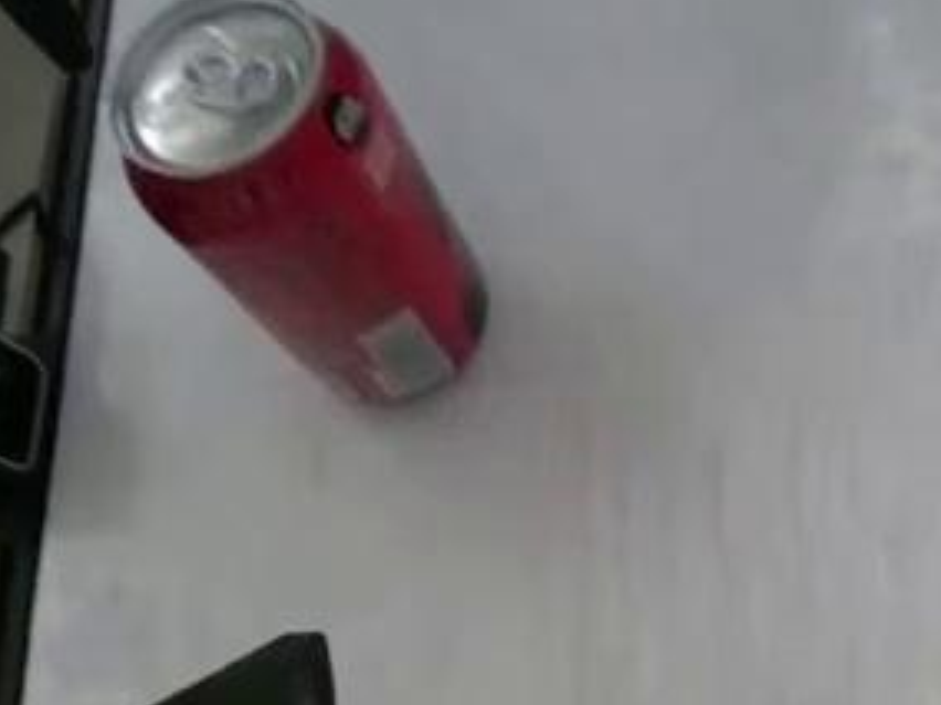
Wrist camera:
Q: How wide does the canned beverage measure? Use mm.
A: around 61 mm
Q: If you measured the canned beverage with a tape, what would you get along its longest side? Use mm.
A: around 124 mm
